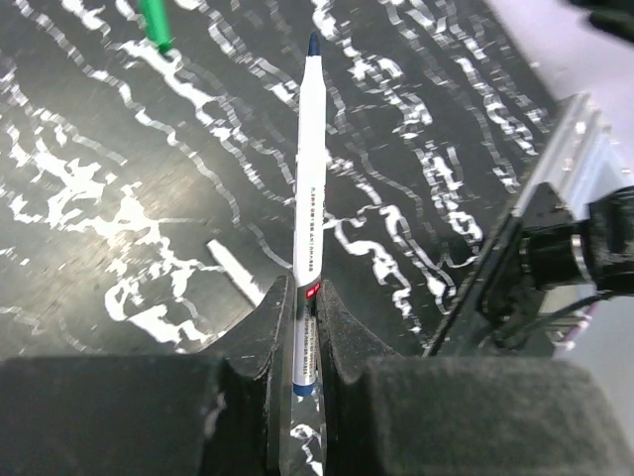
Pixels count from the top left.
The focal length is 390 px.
Find the distance between point (x=85, y=309) and point (x=206, y=187).
A) 0.030 metres
B) 0.016 metres
C) 0.056 metres
D) 0.106 metres
D
Is point (x=370, y=258) in front of point (x=133, y=179), as seen from the camera?
A) Yes
B) No
B
Under 0.1 metres from the camera, point (x=85, y=309)?
A) Yes
B) No
B
How far away from the viewer does point (x=157, y=98) sit?
A) 1.616 metres
B) 0.482 metres
C) 0.882 metres
D) 0.263 metres
D
depth from camera for point (x=206, y=187)
A) 0.268 metres
B) 0.460 metres
A
How far into the scene is point (x=168, y=155), counting from the camera?
A) 0.260 metres
B) 0.056 metres
C) 0.026 metres
D) 0.120 metres
A
